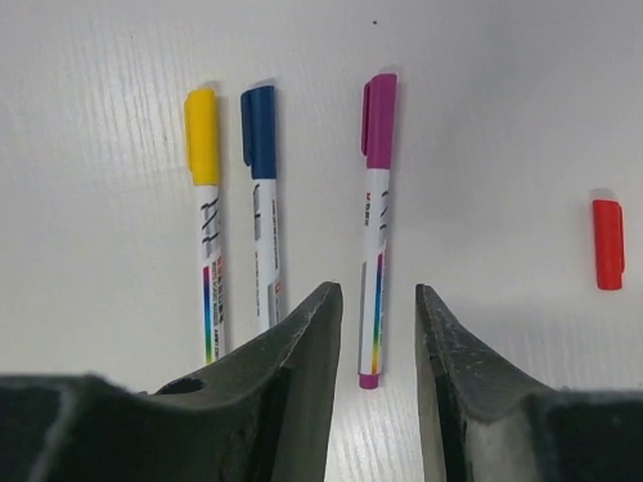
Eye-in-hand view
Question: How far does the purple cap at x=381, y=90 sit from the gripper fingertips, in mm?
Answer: The fingertips are 109mm from the purple cap at x=381, y=90.

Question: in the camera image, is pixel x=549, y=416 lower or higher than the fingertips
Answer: In the camera image, pixel x=549, y=416 appears lower than the fingertips.

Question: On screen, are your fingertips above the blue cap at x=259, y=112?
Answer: No.

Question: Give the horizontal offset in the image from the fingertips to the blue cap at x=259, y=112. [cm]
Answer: 6.4cm to the left, approximately.

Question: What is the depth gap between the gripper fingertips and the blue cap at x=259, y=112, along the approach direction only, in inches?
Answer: Around 4.0in forward.

